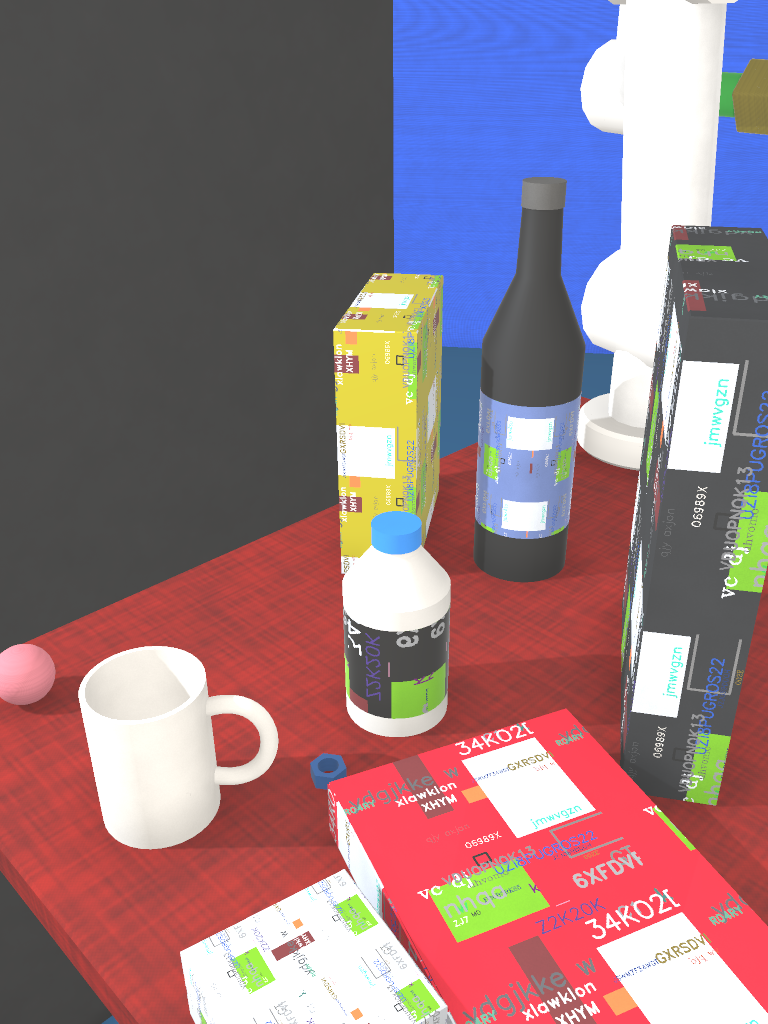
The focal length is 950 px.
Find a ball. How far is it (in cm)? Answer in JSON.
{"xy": [25, 674], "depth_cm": 60.7}
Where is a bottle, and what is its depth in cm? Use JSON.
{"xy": [529, 404], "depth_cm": 68.5}
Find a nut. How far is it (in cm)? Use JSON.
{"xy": [327, 765], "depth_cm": 57.0}
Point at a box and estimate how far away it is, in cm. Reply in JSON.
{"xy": [388, 405], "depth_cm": 69.4}
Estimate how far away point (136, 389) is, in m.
1.062
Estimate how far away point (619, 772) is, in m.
0.520
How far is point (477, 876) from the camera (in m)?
0.458
